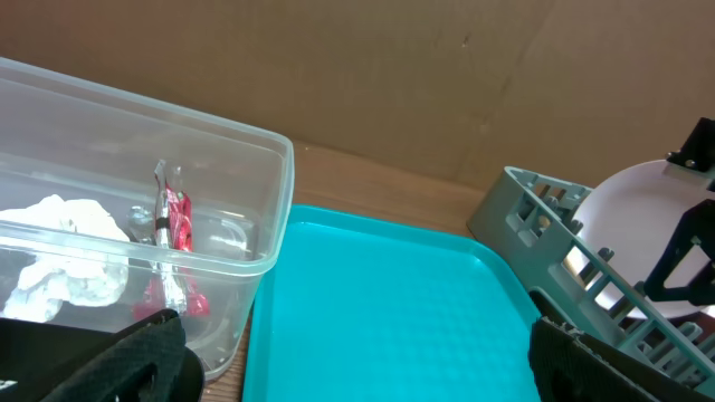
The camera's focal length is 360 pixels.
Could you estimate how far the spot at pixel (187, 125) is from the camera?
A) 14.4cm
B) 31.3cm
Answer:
B) 31.3cm
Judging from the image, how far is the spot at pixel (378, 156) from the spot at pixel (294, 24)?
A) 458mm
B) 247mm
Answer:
B) 247mm
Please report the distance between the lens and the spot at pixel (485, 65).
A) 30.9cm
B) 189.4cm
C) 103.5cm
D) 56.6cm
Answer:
D) 56.6cm
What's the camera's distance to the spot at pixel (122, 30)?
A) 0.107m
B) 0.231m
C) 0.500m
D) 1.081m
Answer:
C) 0.500m
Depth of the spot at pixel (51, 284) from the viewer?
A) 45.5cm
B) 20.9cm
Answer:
B) 20.9cm
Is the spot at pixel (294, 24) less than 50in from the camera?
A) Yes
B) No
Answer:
A) Yes
